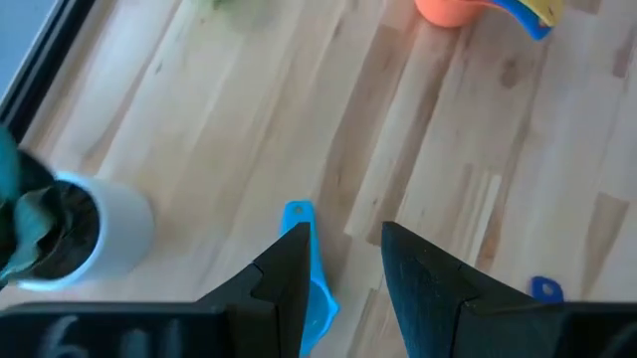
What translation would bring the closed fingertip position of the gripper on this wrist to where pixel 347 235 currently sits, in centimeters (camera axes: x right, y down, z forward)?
(1.7, 3.5, 21.6)

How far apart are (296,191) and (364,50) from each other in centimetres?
17.3

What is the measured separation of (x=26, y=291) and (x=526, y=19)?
55.6cm

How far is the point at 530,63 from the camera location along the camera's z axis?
1.137ft

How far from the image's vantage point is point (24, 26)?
1.182 feet

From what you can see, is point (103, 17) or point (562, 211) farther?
point (103, 17)

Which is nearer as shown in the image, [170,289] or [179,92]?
[170,289]

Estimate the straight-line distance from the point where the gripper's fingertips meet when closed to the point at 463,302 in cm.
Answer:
5.4

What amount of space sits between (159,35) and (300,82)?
171mm

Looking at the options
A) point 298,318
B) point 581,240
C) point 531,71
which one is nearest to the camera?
point 298,318

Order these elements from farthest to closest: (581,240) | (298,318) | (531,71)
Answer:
1. (531,71)
2. (581,240)
3. (298,318)

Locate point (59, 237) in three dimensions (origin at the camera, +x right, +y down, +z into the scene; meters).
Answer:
(-0.201, 0.043, 0.245)

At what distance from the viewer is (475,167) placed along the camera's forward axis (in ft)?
1.088

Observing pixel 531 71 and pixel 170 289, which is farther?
pixel 531 71

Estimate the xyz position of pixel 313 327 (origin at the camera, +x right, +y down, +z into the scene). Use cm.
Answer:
(-0.7, 13.0, 28.6)

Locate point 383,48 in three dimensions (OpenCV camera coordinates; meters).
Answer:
(0.069, -0.147, 0.354)

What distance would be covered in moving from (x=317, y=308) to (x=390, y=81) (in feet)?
0.801

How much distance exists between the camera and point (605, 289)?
310mm

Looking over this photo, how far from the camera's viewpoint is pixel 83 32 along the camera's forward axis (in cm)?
36.5

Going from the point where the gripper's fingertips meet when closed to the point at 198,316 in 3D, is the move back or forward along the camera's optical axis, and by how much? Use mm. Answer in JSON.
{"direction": "back", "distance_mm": 75}

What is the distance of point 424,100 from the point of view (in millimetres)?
344

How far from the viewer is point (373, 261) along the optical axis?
1.052 feet

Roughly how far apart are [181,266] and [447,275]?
314mm

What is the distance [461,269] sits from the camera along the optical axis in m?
0.072

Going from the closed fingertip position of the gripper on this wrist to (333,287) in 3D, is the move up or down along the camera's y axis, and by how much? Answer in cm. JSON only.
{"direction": "down", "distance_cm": 8.6}

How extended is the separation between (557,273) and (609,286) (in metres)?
0.050

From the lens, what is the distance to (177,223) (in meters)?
0.332
